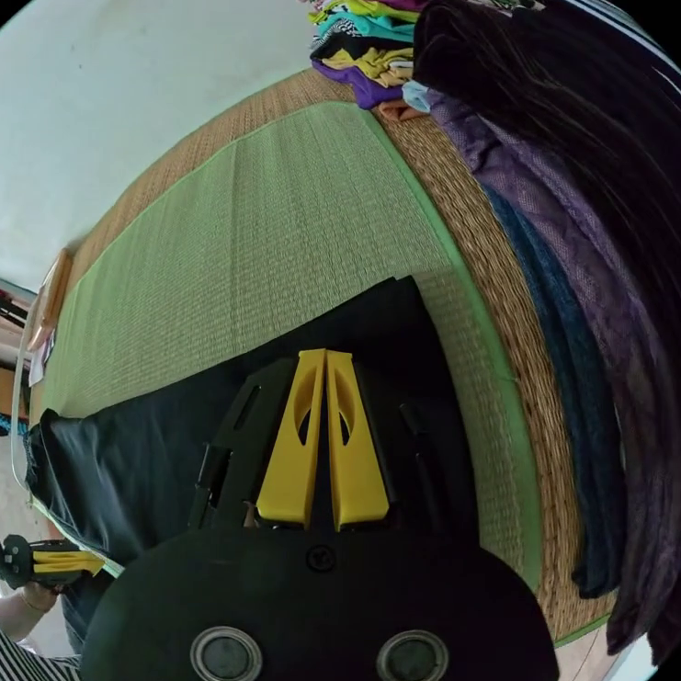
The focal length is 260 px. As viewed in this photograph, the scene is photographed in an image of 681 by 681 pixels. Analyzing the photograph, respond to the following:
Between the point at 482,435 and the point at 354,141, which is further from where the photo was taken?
the point at 354,141

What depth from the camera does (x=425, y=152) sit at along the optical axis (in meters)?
0.28

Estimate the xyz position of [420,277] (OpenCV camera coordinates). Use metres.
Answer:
(0.072, -0.057, 0.227)

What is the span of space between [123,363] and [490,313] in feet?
1.64

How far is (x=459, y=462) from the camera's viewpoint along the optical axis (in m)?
0.17

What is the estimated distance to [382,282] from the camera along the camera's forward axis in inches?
9.08

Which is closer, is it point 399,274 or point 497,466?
point 497,466

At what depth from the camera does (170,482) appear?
0.23 metres

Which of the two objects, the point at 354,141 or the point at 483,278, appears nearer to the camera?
the point at 483,278

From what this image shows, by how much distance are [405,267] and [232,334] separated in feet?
0.63

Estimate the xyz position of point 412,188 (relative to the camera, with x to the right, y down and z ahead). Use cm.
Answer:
(8.1, -16.9, 25.9)

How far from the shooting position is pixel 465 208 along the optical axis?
0.771 ft

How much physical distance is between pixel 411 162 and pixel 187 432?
16.24 inches

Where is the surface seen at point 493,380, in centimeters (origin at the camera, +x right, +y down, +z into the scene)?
(12.2, 3.0, 18.6)

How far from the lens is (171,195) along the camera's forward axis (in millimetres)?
461

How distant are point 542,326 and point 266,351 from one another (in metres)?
0.25

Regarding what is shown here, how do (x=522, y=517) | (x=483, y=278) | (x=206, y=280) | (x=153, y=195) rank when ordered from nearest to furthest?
1. (x=522, y=517)
2. (x=483, y=278)
3. (x=206, y=280)
4. (x=153, y=195)

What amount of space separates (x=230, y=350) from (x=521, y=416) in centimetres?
28.1

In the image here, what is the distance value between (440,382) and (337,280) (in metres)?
0.13

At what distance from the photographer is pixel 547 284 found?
0.18 meters

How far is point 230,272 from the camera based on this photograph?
0.994 feet

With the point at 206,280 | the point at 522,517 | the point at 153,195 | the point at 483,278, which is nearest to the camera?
the point at 522,517

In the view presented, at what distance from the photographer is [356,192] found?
0.922 ft
